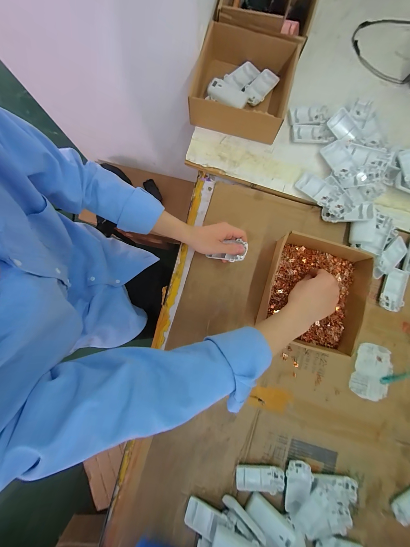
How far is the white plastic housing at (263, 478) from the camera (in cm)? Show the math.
Edges: (235, 475), (284, 482)
True size ≈ 10.1 cm
Apparent size = √((284 − 235)² + (482 − 475)²) = 49 px
Focal length ≈ 190 px
Distance from the camera = focal length × true size ÷ apparent size = 190 × 10.1 ÷ 49 = 39.2 cm
